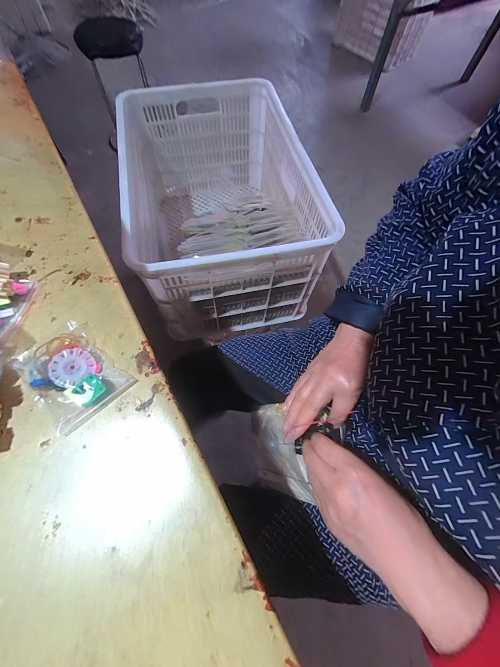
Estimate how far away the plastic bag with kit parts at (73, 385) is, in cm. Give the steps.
Edges: (57, 434), (136, 380)
Physical size ≈ 9.9 cm
Size in the image = sqrt((136 - 57)^2 + (434 - 380)^2) = 96 px
Focal length ≈ 260 px
Distance from the camera = focal length * physical size / size in the image = 260 * 9.9 / 96 = 26.8 cm
